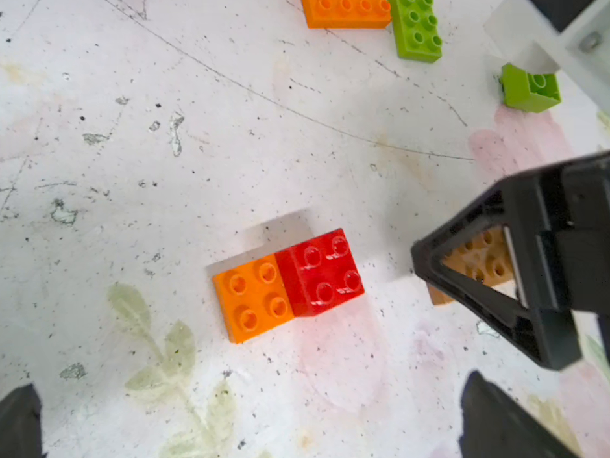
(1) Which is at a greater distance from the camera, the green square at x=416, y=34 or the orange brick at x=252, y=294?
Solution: The green square
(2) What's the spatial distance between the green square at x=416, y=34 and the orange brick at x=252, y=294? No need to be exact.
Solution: Approximately 0.21 meters
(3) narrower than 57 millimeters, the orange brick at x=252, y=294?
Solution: Yes
